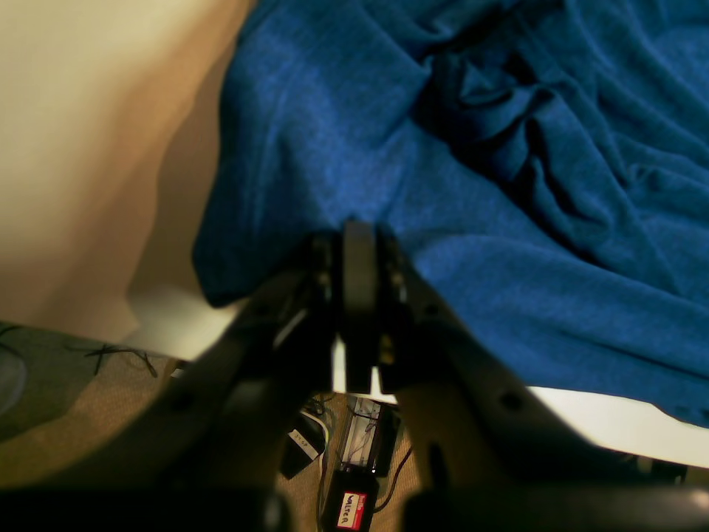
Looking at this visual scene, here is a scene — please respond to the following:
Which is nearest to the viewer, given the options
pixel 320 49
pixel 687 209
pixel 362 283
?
pixel 362 283

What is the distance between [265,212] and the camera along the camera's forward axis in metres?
0.128

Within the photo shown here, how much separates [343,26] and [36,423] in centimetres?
98.5

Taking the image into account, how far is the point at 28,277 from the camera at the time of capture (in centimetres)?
14.1

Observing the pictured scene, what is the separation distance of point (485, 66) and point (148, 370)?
34.74 inches

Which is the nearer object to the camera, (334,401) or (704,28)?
(704,28)

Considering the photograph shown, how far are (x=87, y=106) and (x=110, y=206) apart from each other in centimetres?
3.7

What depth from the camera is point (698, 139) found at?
196 mm

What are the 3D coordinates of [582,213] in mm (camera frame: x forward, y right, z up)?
(172, 97, 22)

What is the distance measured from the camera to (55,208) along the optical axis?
0.471 feet

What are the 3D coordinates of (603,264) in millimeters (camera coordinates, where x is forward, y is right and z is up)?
(180, 111, 0)

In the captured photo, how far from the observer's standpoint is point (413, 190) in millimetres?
158

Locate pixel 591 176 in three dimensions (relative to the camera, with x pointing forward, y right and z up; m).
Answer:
(0.169, 0.100, 0.038)

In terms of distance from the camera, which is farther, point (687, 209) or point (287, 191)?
point (687, 209)

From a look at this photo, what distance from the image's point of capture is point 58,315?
0.473 feet

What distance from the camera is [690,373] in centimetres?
19.1

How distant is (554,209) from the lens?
169 millimetres

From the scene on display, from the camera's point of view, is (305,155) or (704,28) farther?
(704,28)

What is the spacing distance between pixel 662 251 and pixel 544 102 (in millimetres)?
92

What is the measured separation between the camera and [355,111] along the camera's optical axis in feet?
0.462

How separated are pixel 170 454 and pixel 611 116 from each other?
21.6 centimetres

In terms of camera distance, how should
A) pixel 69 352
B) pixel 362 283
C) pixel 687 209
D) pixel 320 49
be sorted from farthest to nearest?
1. pixel 69 352
2. pixel 687 209
3. pixel 320 49
4. pixel 362 283

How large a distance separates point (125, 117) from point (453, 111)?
0.124 meters
